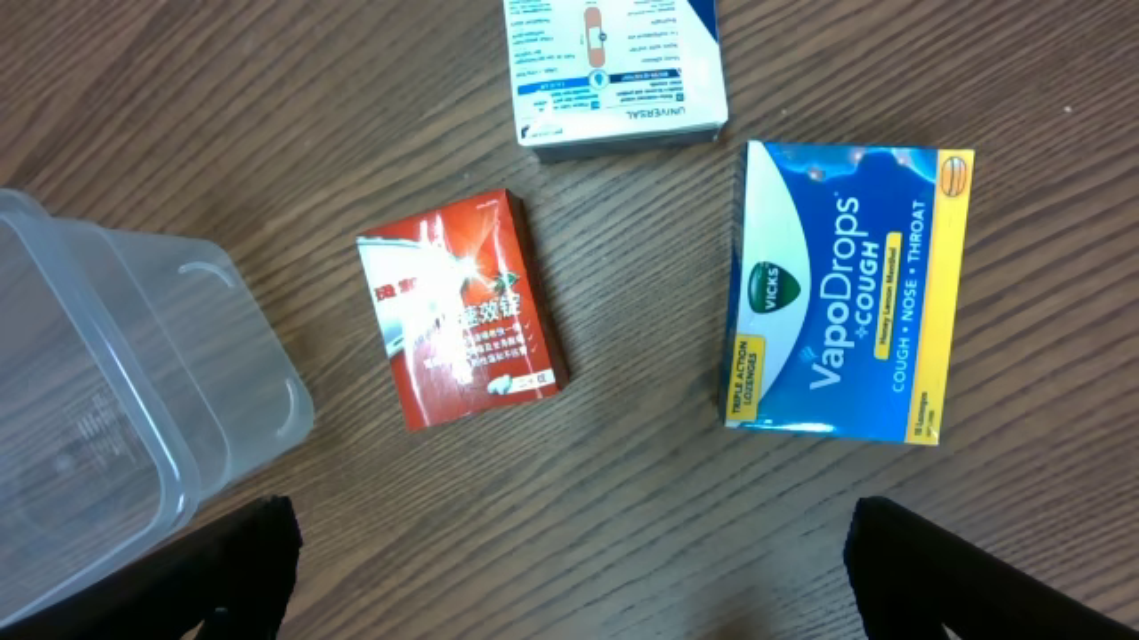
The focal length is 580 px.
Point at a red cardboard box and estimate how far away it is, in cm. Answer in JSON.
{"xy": [472, 347], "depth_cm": 23.8}
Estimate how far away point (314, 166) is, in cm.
27.6
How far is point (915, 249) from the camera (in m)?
0.21
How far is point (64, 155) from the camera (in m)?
0.30
